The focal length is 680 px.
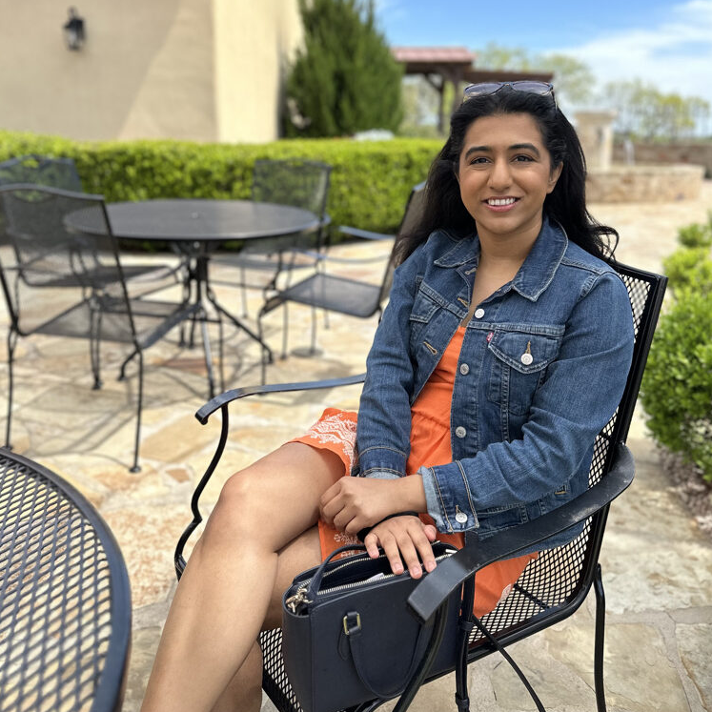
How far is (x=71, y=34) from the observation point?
8351 mm

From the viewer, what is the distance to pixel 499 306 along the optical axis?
1428mm

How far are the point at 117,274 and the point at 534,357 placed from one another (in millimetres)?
1991

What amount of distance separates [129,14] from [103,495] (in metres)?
7.73

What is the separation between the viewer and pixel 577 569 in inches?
56.7

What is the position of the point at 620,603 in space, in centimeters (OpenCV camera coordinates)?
(78, 73, 201)

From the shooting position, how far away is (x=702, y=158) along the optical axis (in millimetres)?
19708

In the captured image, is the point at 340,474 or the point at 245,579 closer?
the point at 245,579

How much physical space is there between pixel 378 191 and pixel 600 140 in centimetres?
845

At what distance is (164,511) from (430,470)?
4.70ft

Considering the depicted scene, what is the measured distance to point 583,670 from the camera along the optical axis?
69.5 inches

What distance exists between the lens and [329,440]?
1488 mm

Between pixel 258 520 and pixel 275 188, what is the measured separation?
3.38m

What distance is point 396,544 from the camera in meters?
1.19

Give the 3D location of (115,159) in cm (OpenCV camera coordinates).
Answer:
(-242, -198, 689)

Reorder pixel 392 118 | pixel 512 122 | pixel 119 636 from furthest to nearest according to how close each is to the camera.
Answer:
pixel 392 118
pixel 512 122
pixel 119 636

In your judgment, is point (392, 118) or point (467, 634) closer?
point (467, 634)

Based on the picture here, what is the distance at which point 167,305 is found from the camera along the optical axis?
3.24m

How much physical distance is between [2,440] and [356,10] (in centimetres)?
1062

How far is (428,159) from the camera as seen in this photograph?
8.33 m

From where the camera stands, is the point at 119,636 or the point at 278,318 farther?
the point at 278,318

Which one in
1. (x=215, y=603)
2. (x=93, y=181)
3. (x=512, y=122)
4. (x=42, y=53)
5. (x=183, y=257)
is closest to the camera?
(x=215, y=603)

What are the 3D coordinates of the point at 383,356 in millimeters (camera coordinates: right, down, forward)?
(63, 0, 1556)
